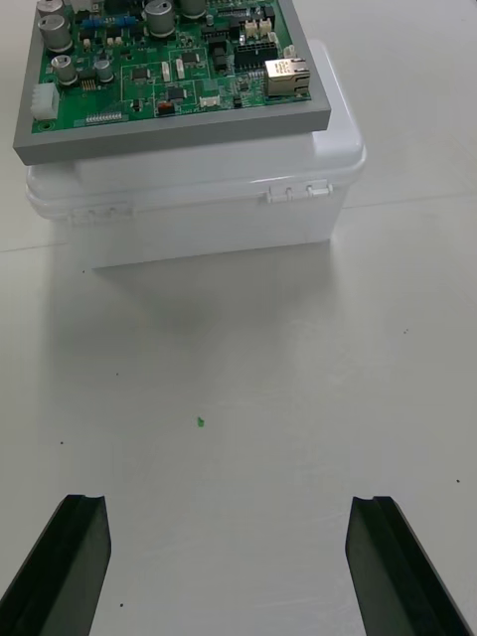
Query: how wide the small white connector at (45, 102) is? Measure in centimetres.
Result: Around 1.5 centimetres.
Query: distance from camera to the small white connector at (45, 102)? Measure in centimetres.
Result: Around 23.2 centimetres.
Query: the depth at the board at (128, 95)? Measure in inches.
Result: Around 9.7 inches.
